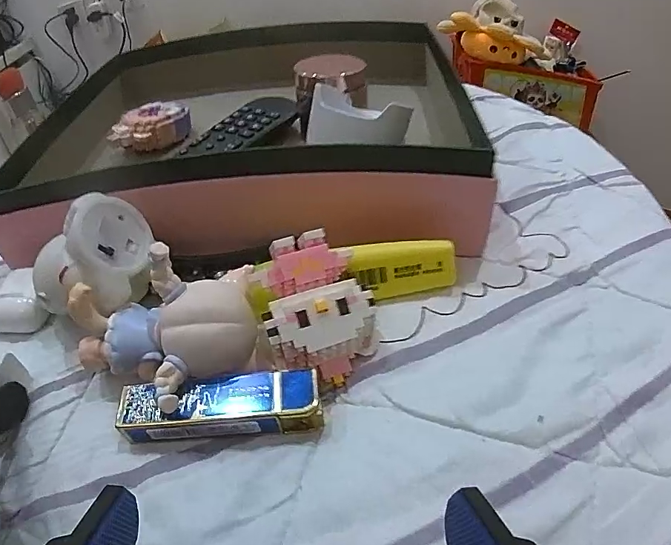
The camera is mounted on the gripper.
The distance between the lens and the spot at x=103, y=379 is 18 centimeters.
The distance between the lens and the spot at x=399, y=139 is 23 centimeters.
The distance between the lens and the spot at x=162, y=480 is 15 centimeters.
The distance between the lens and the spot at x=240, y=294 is 18 centimeters.
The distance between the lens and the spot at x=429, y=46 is 34 centimeters.
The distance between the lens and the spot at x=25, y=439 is 16 centimeters.
